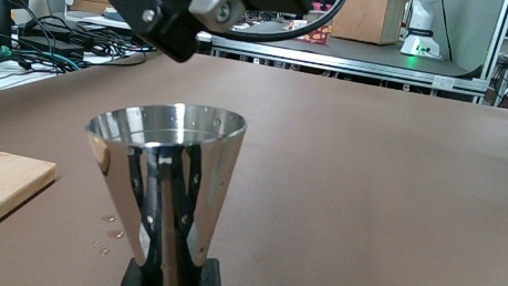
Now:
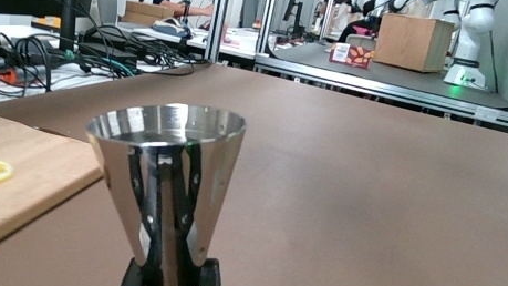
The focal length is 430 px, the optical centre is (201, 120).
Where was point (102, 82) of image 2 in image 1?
[43, 79]
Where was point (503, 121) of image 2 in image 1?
[459, 89]
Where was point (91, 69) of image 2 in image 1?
[32, 65]
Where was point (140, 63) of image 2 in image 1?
[87, 55]
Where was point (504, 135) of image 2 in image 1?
[461, 104]
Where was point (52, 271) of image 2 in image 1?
out of view
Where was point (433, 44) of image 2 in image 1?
[388, 16]
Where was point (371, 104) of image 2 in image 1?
[331, 82]
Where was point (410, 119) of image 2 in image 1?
[371, 94]
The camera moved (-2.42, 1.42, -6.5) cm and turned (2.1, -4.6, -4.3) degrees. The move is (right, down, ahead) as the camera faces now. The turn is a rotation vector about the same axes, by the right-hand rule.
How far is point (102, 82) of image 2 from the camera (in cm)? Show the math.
In image 1: (43, 79)
Lens distortion: small
With the camera's turn undone = (43, 79) rotated by (-2.1, 4.6, 4.3) degrees = (84, 86)
Shift in x = 84 - 102 = -18 px
Pixels from centre = 84 - 201 = -117 px
Depth = (focal length * move right - pixels from centre * move ahead) / shift = (430 * (-2.42) - (-117) * (-6.5)) / (-18) = (-1040.6 - 760.5) / (-18) = -1801.1 / (-18) = 100.1 cm
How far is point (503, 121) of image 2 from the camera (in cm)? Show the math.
In image 1: (459, 89)
Lens distortion: small
With the camera's turn undone = (459, 89) rotated by (-2.1, 4.6, 4.3) degrees = (509, 125)
Shift in x = 509 - 503 = 6 px, too small to triangulate
Depth ≈ 179.9 cm
